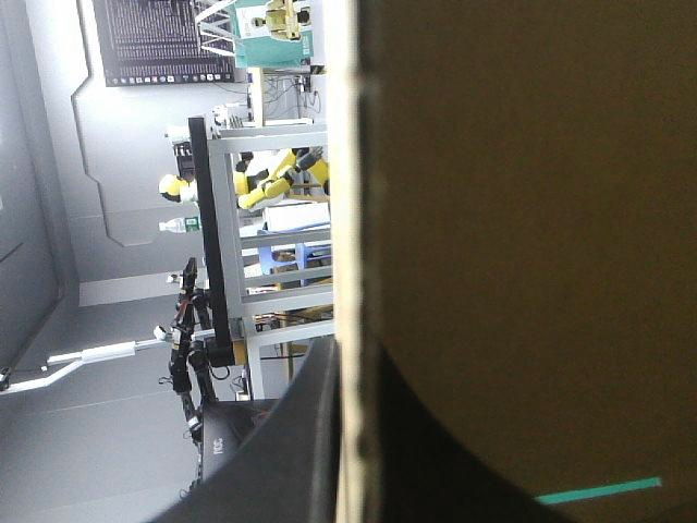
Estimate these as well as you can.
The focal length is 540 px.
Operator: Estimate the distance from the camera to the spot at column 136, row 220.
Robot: Its depth is about 534 centimetres.
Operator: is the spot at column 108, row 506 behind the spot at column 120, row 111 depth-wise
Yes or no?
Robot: no
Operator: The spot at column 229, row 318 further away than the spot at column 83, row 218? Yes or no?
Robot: no
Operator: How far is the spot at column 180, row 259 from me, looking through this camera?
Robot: Looks like 559 centimetres.
